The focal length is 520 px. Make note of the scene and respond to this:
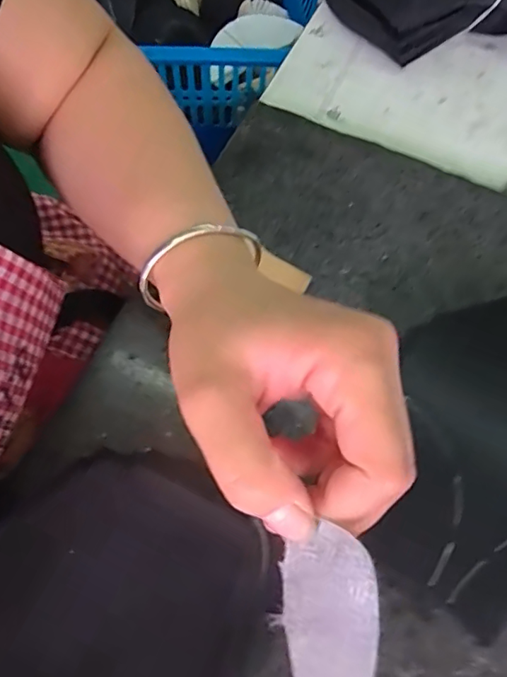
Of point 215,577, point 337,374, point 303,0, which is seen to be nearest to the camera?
point 337,374

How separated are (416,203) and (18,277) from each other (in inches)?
11.26

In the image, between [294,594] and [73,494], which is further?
[73,494]

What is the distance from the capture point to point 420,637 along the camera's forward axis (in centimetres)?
30.2

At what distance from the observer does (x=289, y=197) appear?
0.386 meters

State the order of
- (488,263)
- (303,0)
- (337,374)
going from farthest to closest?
(303,0), (488,263), (337,374)

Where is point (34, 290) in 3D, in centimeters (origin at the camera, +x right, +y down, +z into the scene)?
(-11.6, -2.6, 27.6)

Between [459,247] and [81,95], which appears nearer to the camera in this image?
[81,95]

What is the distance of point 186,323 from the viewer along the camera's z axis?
0.203 m

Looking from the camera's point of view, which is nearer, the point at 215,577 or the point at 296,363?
the point at 296,363

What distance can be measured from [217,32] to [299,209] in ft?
1.557

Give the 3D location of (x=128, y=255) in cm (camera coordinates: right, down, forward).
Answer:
(-7.1, -4.8, 29.1)

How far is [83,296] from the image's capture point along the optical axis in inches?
15.85

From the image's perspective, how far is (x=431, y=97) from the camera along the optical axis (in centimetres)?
44.6

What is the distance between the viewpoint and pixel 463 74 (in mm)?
453

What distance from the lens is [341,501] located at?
17.5 cm

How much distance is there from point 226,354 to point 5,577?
0.569ft

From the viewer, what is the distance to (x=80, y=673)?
0.245 meters

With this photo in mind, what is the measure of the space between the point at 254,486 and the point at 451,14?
0.430m

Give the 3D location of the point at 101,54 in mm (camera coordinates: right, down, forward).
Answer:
(-87, -163, 285)

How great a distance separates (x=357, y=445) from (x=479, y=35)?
0.479 m

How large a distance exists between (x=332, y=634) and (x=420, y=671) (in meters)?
0.158

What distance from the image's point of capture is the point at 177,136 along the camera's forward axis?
0.940 ft
